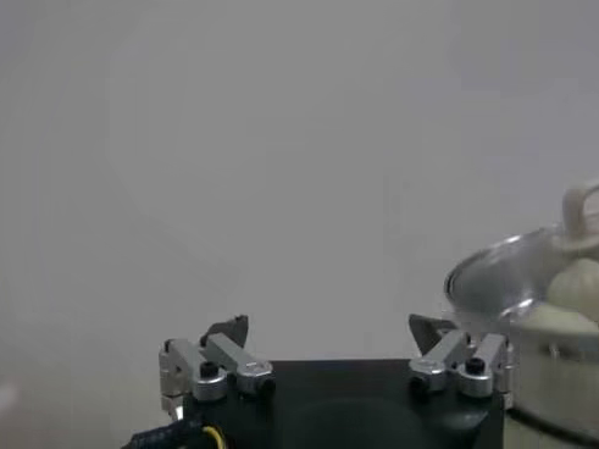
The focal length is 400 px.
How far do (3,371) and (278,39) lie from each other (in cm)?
62.0

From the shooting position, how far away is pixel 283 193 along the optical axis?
0.574 meters

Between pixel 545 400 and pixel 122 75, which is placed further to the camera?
pixel 122 75

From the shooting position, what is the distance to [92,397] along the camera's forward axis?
0.591 metres

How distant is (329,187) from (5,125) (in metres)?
0.457

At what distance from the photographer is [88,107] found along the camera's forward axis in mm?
559

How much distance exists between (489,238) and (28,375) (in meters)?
0.706

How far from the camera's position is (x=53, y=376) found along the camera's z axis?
1.929 feet

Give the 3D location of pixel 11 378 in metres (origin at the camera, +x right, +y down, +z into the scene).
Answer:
(-0.420, 0.225, 0.587)

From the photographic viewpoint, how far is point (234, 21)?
0.554 metres

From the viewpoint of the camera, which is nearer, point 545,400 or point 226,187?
point 545,400

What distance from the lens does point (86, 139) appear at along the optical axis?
0.563m

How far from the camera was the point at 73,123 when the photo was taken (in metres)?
0.561

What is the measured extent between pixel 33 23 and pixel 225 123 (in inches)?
11.34

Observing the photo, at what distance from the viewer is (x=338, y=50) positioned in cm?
55.9

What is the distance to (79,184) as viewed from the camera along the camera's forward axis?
56.8 cm

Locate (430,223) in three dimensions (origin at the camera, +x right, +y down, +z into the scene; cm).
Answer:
(19.1, -0.1, 58.1)

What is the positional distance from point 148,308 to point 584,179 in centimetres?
67.0

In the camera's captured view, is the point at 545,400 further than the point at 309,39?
No

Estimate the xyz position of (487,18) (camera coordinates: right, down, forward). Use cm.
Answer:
(26.7, -29.1, 55.9)

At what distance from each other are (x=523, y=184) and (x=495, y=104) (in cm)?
12.4
